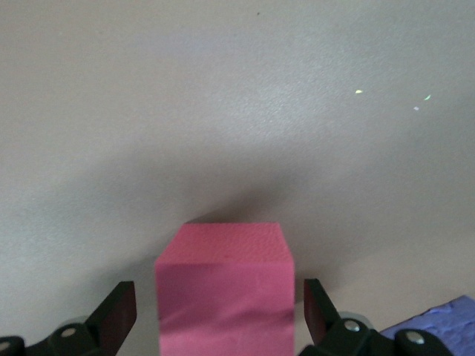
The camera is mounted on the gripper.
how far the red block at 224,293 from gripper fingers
44 millimetres
